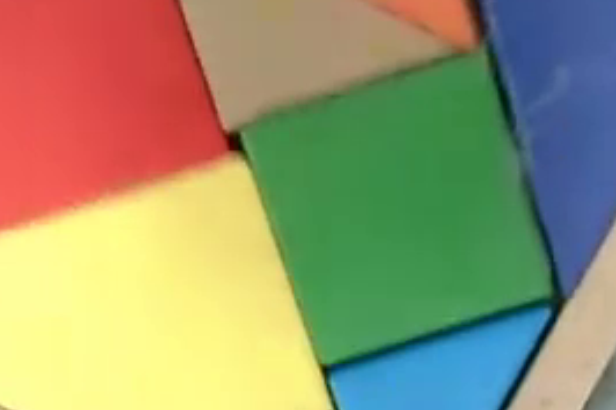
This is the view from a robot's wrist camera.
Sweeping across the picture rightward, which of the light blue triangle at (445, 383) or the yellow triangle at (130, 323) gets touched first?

the yellow triangle

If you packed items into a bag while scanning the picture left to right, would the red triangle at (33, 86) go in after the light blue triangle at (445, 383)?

no

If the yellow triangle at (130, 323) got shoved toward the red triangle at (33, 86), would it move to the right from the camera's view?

no

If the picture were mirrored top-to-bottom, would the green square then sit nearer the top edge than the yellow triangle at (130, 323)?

no

